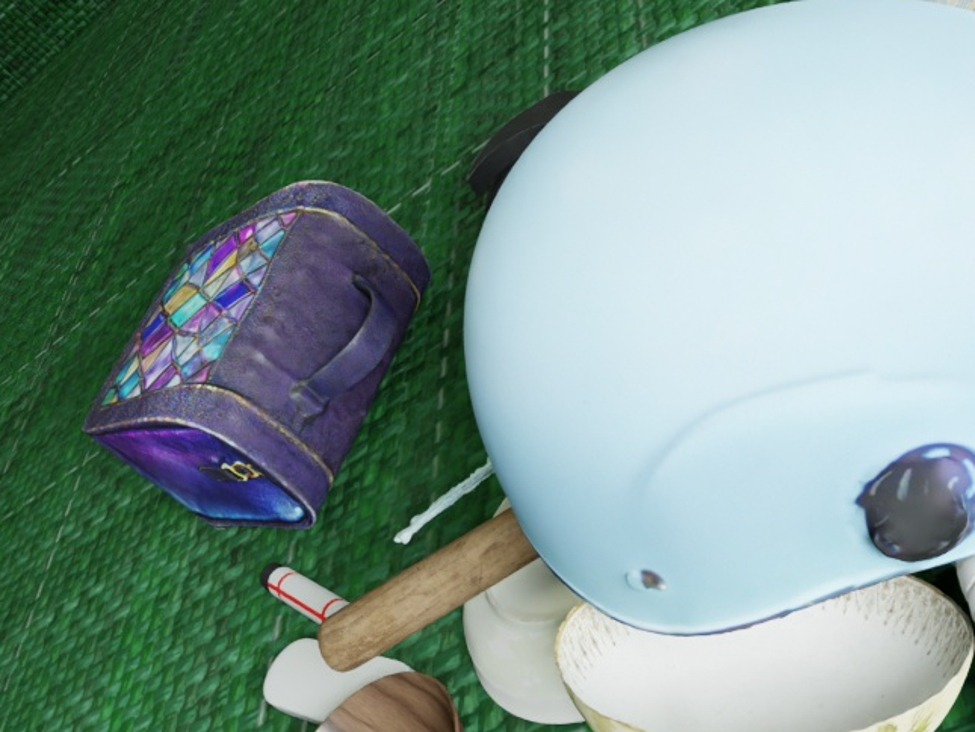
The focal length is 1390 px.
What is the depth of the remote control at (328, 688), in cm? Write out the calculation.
Edge pixels: (292, 642), (409, 670)
True span parallel to the image plane ≈ 6.5 cm
Apparent span = √((409 − 292)² + (670 − 642)²) = 120 px
Distance from the camera = focal length × true span ÷ apparent span = 1390 × 6.5 ÷ 120 = 75.3 cm
